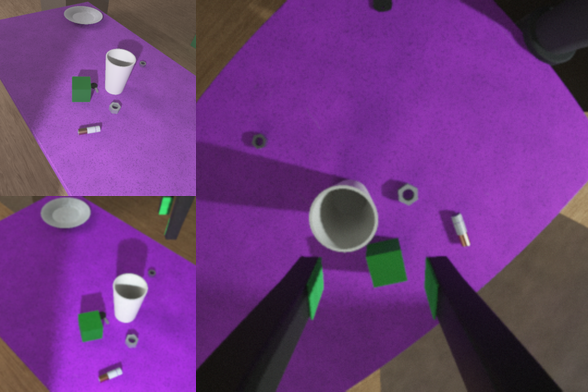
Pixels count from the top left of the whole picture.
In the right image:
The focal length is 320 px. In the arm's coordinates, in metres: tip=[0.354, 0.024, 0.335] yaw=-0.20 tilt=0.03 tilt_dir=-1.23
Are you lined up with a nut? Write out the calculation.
Nut: at (407, 199)
Going straight down, the gripper lands at: (373, 176)
Gap right in the image ≈ 0.047 m
Gap up in the image ≈ -0.031 m
Image right, in the arm's axes = (cos(yaw), sin(yaw)) = (cos(-0.20), sin(-0.20)) = (0.980, -0.199)
Image up, in the arm's axes = (-sin(yaw), cos(yaw)) = (0.199, 0.980)
Move = gap right * image right + gap up * image up = 0.047 * (0.980, -0.199) + (-0.031) * (0.199, 0.980) = (0.040, -0.040) m
New position = tip + move = (0.354, 0.024) + (0.040, -0.040) = (0.394, -0.016) m
Distance to move = sqrt(0.040^2 + (-0.040)^2) = 0.057 m
Lined up (within 0.02 m)? 0.057 >= 0.02, so no
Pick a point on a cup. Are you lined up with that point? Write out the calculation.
Cup: at (344, 217)
Going straight down, the gripper lands at: (373, 176)
Gap right in the image ≈ -0.040 m
Gap up in the image ≈ -0.053 m
Image right, in the arm's axes = (cos(yaw), sin(yaw)) = (cos(-0.20), sin(-0.20)) = (0.980, -0.199)
Image up, in the arm's axes = (-sin(yaw), cos(yaw)) = (0.199, 0.980)
Move = gap right * image right + gap up * image up = -0.040 * (0.980, -0.199) + (-0.053) * (0.199, 0.980) = (-0.050, -0.044) m
New position = tip + move = (0.354, 0.024) + (-0.050, -0.044) = (0.304, -0.020) m
Distance to move = sqrt((-0.050)^2 + (-0.044)^2) = 0.067 m
Lined up (within 0.02 m)? 0.067 >= 0.02, so no
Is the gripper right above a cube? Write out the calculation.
Cube: at (385, 262)
Going straight down, the gripper lands at: (373, 176)
Gap right in the image ≈ 0.016 m
Gap up in the image ≈ -0.107 m
Image right, in the arm's axes = (cos(yaw), sin(yaw)) = (cos(-0.20), sin(-0.20)) = (0.980, -0.199)
Image up, in the arm's axes = (-sin(yaw), cos(yaw)) = (0.199, 0.980)
Move = gap right * image right + gap up * image up = 0.016 * (0.980, -0.199) + (-0.107) * (0.199, 0.980) = (-0.006, -0.108) m
New position = tip + move = (0.354, 0.024) + (-0.006, -0.108) = (0.348, -0.084) m
Distance to move = sqrt((-0.006)^2 + (-0.108)^2) = 0.108 m
Lined up (within 0.02 m)? 0.108 >= 0.02, so no
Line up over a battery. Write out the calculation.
Battery: at (461, 229)
Going straight down, the gripper lands at: (373, 176)
Gap right in the image ≈ 0.124 m
Gap up in the image ≈ -0.073 m
Image right, in the arm's axes = (cos(yaw), sin(yaw)) = (cos(-0.20), sin(-0.20)) = (0.980, -0.199)
Image up, in the arm's axes = (-sin(yaw), cos(yaw)) = (0.199, 0.980)
Move = gap right * image right + gap up * image up = 0.124 * (0.980, -0.199) + (-0.073) * (0.199, 0.980) = (0.107, -0.096) m
New position = tip + move = (0.354, 0.024) + (0.107, -0.096) = (0.461, -0.072) m
Distance to move = sqrt(0.107^2 + (-0.096)^2) = 0.144 m
Lined up before moving (within 0.02 m)? 0.144 >= 0.02, so no
